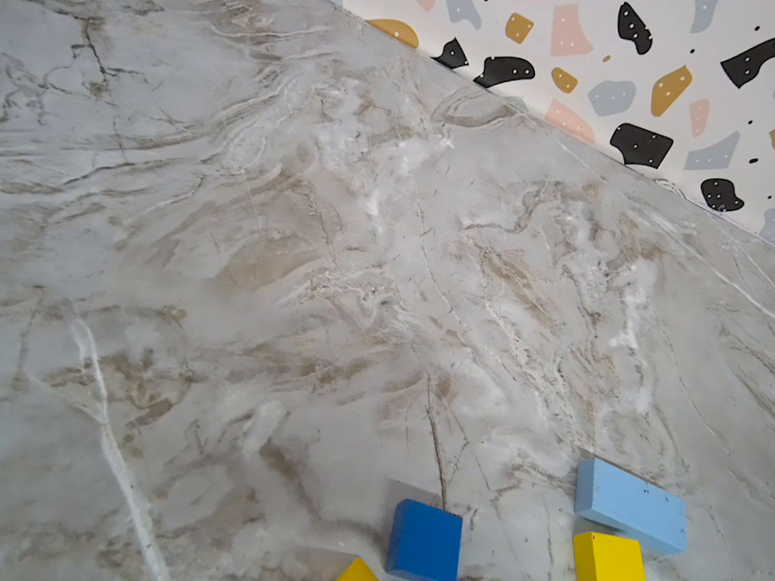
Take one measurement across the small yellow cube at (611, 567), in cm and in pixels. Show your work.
Real size: about 3.5 cm
Endpoints: (576, 571), (643, 564)
Size in pixels = sqrt((643 - 576)^2 + (571 - 564)^2) = 67 px
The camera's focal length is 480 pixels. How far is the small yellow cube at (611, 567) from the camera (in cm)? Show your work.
Depth = focal length * real size / size in pixels = 480 * 3.5 / 67 = 25.1 cm
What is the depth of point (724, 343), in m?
0.377
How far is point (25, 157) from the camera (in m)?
0.257
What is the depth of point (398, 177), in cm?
34.3
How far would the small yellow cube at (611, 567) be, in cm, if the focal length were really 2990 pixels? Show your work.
Depth = focal length * real size / size in pixels = 2990 * 3.5 / 67 = 156.2 cm
